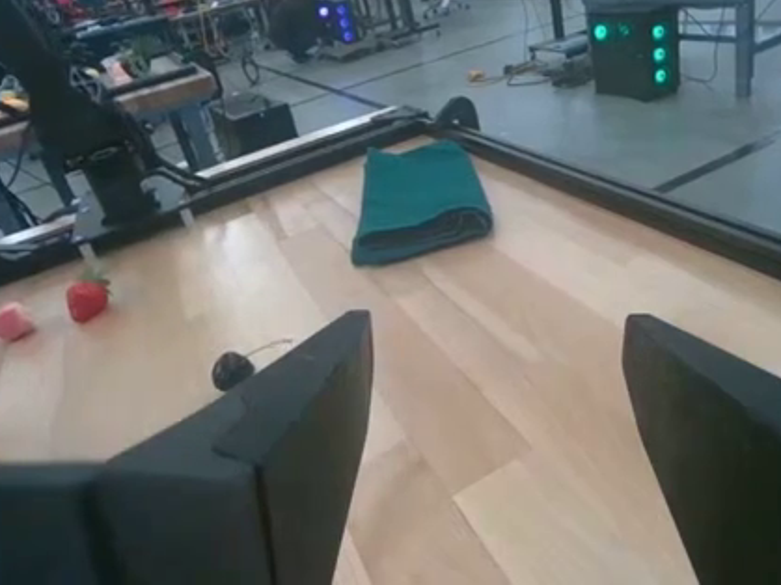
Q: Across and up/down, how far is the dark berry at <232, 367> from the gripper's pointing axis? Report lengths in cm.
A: Left by 14.8 centimeters and down by 15.2 centimeters.
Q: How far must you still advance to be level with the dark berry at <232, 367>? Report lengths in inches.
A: Roughly 9.2 inches.
